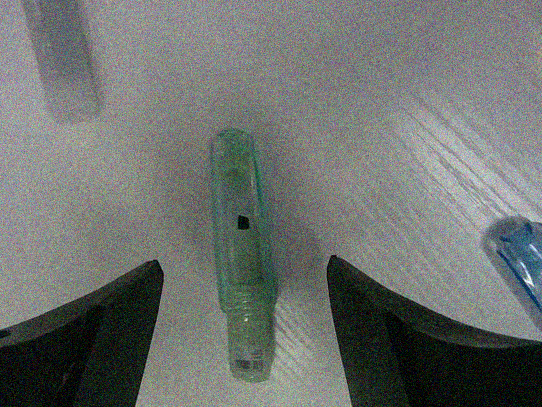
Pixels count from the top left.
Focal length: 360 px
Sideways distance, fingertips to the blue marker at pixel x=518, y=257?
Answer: 110 mm to the right.
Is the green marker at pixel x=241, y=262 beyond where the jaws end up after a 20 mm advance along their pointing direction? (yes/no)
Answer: No.
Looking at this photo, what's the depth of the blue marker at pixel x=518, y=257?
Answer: 141 mm.
